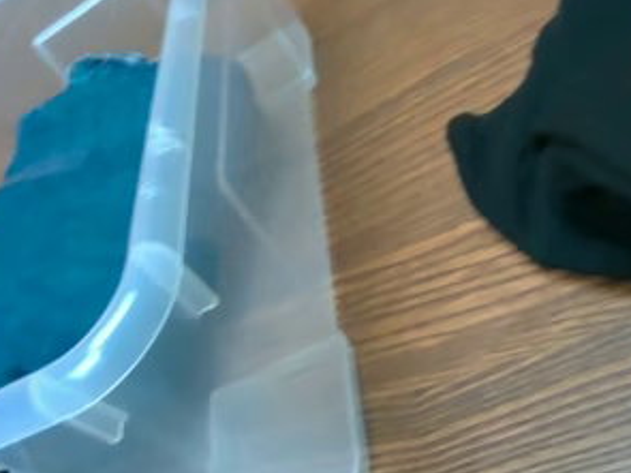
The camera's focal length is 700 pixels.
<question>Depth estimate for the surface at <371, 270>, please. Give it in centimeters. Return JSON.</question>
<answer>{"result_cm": 31.7}</answer>
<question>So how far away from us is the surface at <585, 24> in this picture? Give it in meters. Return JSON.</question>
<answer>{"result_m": 0.293}</answer>
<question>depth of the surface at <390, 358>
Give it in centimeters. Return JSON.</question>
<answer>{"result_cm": 28.0}</answer>
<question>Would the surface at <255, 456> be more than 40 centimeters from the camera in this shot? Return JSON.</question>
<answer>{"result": false}</answer>
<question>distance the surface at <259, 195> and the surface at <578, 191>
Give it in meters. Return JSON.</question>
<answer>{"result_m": 0.117}</answer>
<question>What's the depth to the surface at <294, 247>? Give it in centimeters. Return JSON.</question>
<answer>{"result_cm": 29.1}</answer>
